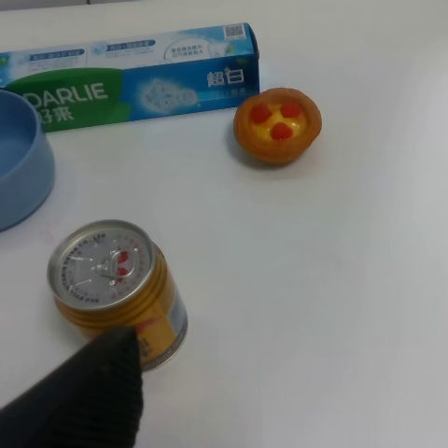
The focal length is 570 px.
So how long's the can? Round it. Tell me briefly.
Around 0.10 m, longest side.
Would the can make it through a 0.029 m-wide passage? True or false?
False.
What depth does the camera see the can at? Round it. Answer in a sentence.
It's 0.32 m away.
